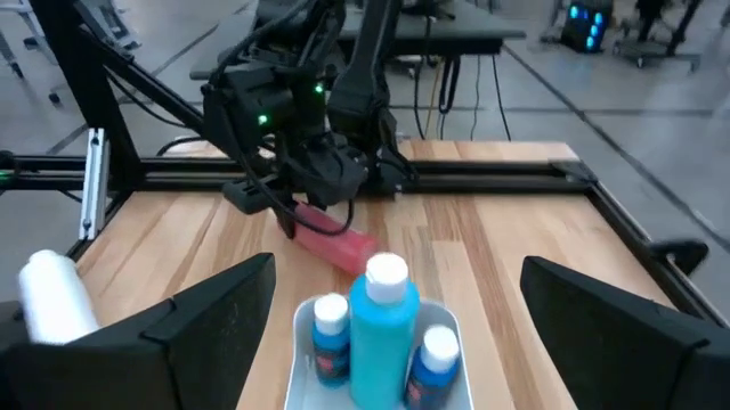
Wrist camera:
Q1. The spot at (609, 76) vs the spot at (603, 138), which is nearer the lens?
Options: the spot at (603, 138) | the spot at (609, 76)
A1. the spot at (603, 138)

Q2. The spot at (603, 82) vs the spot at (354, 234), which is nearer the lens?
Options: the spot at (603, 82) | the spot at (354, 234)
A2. the spot at (354, 234)

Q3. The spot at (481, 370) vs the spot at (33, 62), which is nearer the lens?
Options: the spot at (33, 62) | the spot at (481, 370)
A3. the spot at (481, 370)

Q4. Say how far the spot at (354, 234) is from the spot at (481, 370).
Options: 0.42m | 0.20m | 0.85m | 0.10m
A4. 0.20m

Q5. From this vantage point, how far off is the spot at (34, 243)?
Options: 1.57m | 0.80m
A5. 1.57m

